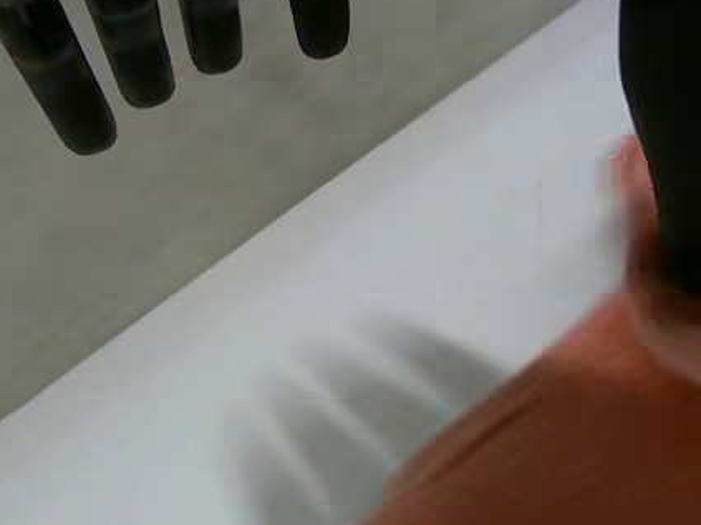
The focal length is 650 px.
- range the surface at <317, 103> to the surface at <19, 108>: 25.6 cm.
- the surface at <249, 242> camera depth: 58.8 cm.
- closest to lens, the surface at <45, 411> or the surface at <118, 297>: The surface at <45, 411>.
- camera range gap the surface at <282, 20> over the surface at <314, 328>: 26.3 cm.
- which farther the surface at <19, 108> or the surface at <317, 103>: The surface at <317, 103>.
